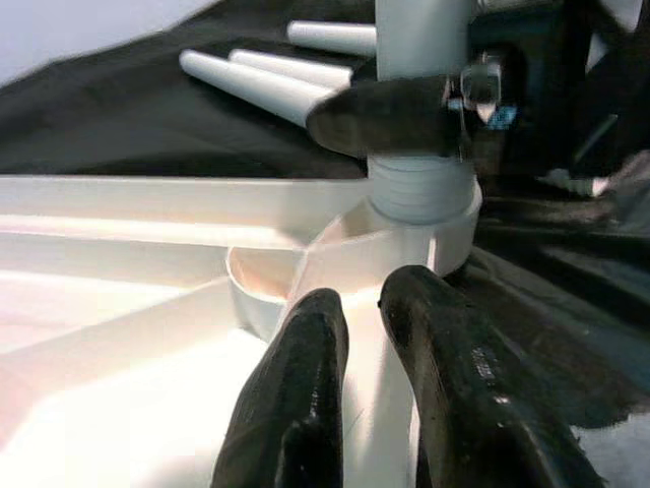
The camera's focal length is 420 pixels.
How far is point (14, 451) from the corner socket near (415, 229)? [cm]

around 17.6cm

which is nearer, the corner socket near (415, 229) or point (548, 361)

point (548, 361)

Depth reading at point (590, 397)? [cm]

around 12.4cm

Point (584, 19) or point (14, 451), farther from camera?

point (14, 451)

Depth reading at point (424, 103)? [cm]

around 12.0cm

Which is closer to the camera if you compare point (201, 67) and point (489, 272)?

point (489, 272)

